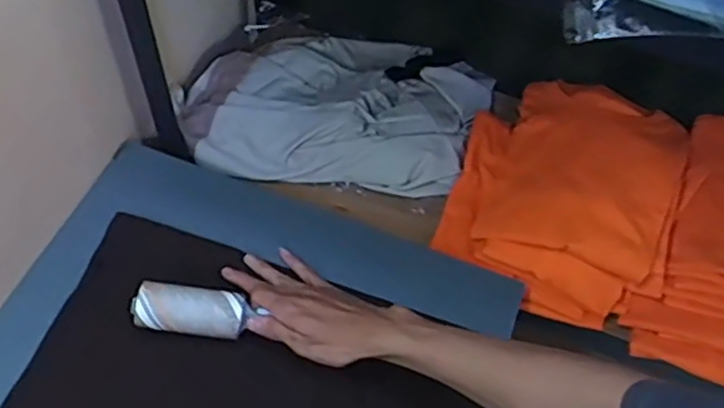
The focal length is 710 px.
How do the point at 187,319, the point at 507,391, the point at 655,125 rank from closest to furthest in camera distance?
the point at 507,391, the point at 187,319, the point at 655,125

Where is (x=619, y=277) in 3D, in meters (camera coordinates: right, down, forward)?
(0.289, 0.082, 0.798)

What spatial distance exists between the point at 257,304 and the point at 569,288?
1.148 feet

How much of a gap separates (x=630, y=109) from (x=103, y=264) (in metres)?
0.656

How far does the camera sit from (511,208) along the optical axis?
0.847 metres

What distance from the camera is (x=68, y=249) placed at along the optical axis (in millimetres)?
817

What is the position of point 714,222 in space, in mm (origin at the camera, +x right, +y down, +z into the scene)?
(400, 21, 806)

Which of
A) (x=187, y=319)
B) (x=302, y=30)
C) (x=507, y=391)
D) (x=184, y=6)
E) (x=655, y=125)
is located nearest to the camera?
(x=507, y=391)

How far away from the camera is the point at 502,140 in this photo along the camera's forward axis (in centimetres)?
94.7

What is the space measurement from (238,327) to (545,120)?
0.470 meters

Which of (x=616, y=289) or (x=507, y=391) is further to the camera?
(x=616, y=289)

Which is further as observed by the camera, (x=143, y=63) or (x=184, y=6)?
(x=184, y=6)

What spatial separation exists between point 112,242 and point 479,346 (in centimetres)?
44.0

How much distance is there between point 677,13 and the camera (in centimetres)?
43.0

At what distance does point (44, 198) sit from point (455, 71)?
561 mm

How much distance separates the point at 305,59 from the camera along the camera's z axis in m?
1.025

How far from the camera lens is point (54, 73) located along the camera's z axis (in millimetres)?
775

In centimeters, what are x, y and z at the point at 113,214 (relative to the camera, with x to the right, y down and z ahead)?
(-28.8, 1.2, 82.2)

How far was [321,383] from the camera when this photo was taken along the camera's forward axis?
2.348 feet

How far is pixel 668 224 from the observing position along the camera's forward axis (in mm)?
815

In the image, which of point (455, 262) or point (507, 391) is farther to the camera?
point (455, 262)

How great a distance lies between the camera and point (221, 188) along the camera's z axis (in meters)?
0.869

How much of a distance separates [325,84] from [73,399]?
514 mm
